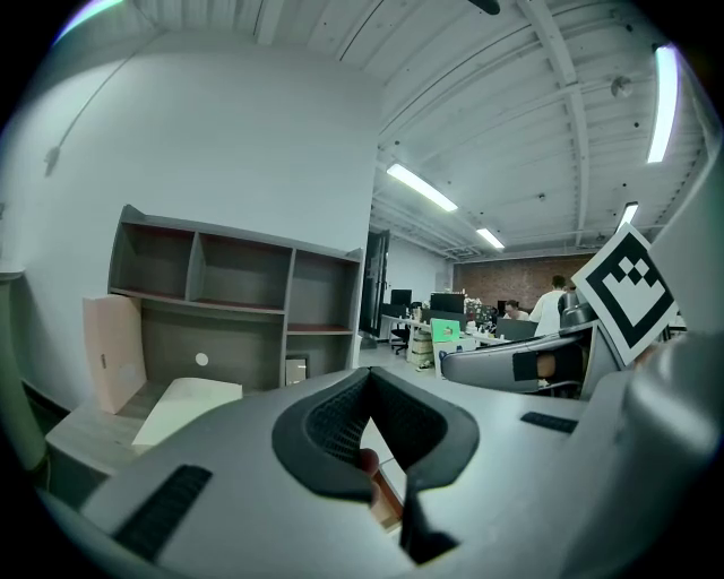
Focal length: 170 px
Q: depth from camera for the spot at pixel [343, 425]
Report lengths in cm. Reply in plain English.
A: 7.5 cm from the camera.
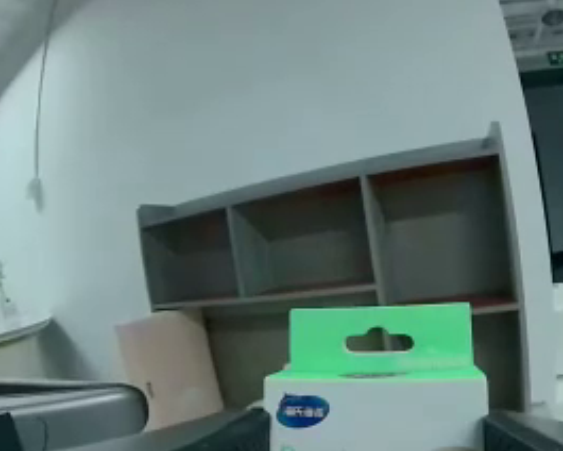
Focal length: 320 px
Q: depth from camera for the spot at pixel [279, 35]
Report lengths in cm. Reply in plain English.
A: 80.7 cm from the camera.
